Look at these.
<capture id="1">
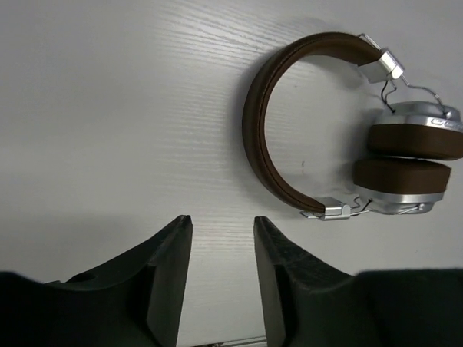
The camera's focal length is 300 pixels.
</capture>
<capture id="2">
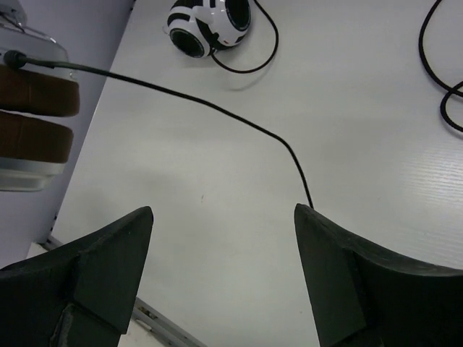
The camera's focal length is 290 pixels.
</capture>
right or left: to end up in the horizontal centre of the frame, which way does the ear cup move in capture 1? left
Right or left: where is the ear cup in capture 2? left
